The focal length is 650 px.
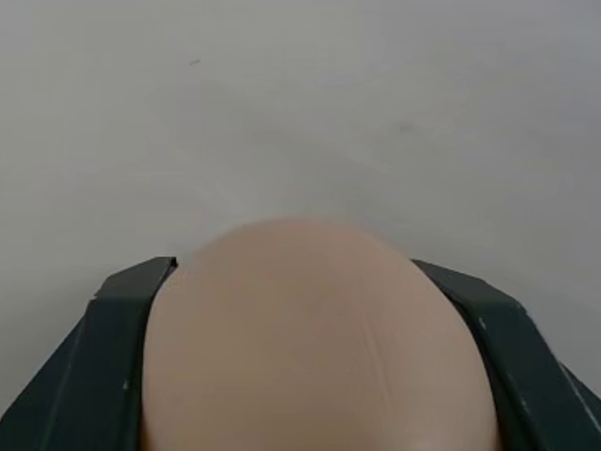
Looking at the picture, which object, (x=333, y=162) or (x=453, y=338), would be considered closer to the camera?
(x=453, y=338)

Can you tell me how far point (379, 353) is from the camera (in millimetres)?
64

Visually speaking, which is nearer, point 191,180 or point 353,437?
point 353,437

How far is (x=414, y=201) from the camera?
0.407ft

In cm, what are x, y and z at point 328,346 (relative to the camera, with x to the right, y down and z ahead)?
(0.3, 1.2, 6.3)

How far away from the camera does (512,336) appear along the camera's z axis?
7.3cm

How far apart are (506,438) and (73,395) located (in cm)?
4.2

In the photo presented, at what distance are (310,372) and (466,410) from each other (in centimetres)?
1.6

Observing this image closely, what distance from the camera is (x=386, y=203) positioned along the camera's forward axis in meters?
0.123

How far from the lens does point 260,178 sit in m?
0.123

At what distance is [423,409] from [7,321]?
5.6 cm

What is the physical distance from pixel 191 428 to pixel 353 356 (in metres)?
0.017

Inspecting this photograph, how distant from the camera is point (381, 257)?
0.246 ft

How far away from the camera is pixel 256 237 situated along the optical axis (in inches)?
2.99

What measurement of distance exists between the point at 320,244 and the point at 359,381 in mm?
18

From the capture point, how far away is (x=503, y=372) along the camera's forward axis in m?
0.068

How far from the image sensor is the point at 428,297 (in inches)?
2.86

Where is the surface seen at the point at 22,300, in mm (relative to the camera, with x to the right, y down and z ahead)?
(-39, 11, 88)

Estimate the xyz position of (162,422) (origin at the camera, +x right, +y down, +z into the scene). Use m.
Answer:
(-0.013, 0.019, 0.061)

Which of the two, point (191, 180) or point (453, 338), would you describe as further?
point (191, 180)

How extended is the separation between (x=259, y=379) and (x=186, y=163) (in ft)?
0.226
